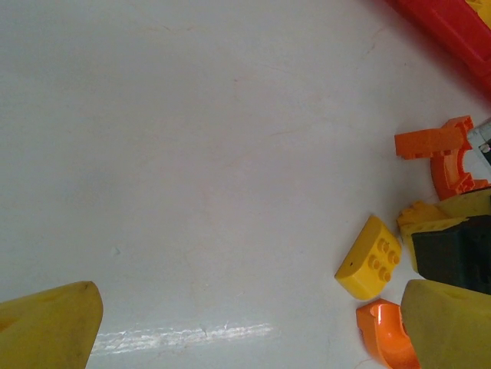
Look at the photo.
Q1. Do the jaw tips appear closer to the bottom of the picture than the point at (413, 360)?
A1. No.

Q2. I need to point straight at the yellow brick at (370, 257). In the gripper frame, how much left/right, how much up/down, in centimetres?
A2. 9.2cm to the right / 7.8cm down.

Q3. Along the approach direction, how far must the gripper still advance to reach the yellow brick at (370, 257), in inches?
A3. 4.5in.

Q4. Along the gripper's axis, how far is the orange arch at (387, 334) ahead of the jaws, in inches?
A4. 3.9in.

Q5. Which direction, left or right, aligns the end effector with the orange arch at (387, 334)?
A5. Right.

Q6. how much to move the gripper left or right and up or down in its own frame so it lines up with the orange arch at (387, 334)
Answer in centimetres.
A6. 11.4cm to the right / 14.6cm down.

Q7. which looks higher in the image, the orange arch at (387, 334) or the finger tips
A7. The finger tips.

